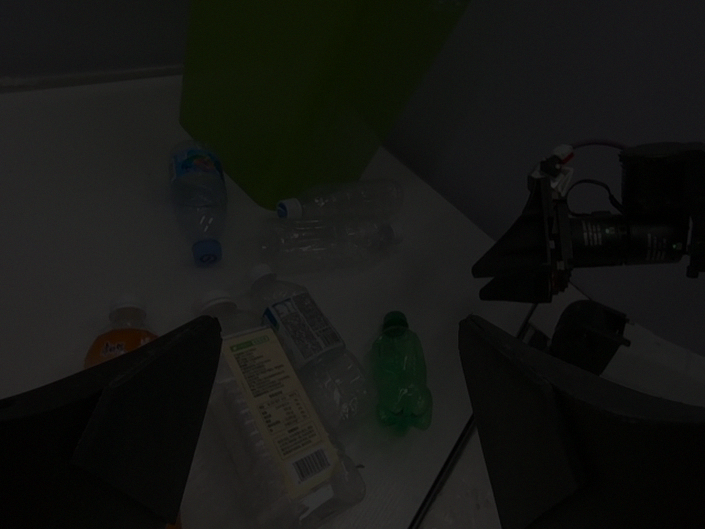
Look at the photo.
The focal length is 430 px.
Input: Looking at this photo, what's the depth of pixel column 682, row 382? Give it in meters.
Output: 0.473
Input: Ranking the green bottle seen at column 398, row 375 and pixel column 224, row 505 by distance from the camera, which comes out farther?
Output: green bottle seen at column 398, row 375
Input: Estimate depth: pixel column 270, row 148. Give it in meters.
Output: 0.542
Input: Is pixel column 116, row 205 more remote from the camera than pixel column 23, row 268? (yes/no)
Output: yes
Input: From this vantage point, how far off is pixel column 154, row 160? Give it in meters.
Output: 0.573
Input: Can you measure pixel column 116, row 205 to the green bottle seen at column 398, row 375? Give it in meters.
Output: 0.379
